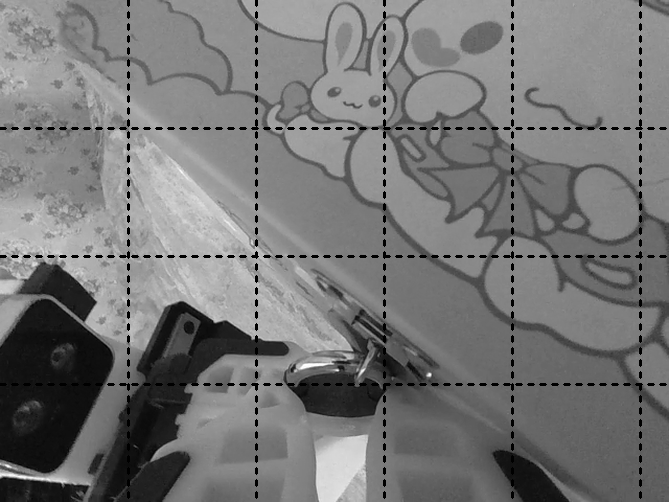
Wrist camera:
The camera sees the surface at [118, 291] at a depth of 64.2 centimeters.
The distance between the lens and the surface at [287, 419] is 7.4 centimeters.
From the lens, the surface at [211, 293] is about 39.6 centimeters away.
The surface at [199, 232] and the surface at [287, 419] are 34.1 centimeters apart.
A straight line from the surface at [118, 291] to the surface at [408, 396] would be 66.7 centimeters long.
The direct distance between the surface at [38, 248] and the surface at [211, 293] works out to 33.2 centimeters.
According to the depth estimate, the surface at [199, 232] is 38.9 centimeters from the camera.
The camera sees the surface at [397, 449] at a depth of 6.5 centimeters.
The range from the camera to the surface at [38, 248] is 55.4 centimeters.
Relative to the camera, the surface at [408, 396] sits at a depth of 8.1 centimeters.
